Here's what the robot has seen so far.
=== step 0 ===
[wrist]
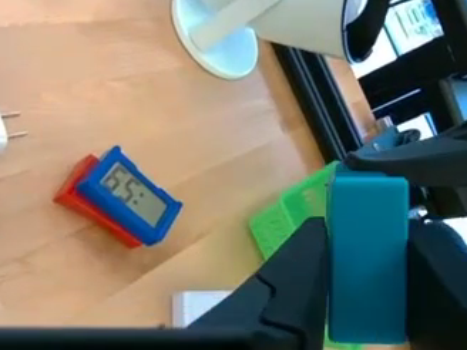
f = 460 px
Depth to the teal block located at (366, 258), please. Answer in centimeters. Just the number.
9.0
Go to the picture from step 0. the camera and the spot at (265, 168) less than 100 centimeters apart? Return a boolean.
true
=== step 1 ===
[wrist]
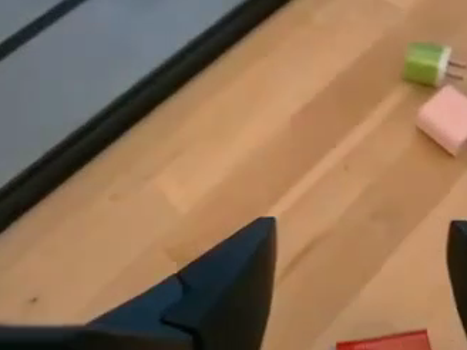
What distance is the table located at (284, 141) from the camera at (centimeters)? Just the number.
39.2
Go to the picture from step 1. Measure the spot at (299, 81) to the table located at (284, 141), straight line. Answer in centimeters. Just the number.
6.3
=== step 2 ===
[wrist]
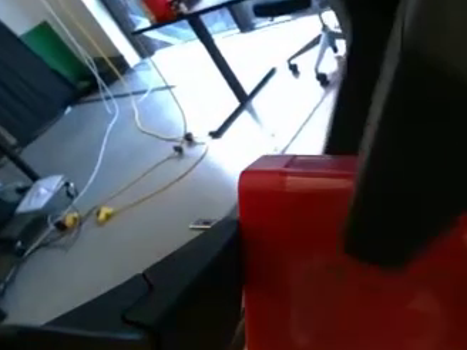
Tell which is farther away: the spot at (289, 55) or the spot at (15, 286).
spot at (289, 55)
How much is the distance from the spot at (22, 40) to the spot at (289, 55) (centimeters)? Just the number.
280.5
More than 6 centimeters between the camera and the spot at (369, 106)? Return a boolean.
true
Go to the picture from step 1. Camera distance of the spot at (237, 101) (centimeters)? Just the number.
41.9
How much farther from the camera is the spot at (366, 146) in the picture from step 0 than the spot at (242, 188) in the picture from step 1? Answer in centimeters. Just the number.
20.1
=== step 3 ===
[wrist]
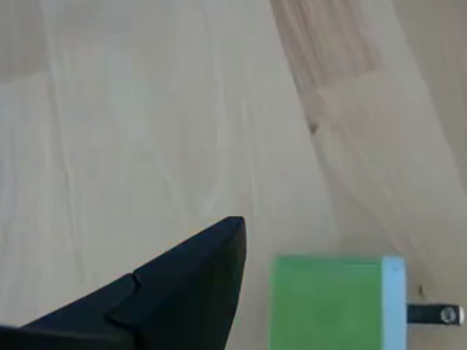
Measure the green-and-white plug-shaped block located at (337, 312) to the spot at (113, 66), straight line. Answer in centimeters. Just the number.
13.1
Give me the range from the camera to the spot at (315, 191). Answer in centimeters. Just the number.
16.6
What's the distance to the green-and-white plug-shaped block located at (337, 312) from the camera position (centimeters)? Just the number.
13.9
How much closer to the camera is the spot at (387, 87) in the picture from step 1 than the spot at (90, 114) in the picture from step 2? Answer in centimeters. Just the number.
443.0
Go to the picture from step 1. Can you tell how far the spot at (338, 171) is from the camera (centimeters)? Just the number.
37.0
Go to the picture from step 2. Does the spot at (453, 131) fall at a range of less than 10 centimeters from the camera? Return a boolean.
true
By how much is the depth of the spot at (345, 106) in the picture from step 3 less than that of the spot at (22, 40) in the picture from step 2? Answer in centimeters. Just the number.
458.2
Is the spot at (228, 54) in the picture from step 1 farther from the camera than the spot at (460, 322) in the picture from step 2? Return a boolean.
true
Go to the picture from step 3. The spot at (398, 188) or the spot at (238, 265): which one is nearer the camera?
spot at (238, 265)
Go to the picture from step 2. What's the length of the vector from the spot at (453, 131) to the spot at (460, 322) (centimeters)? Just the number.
4.9
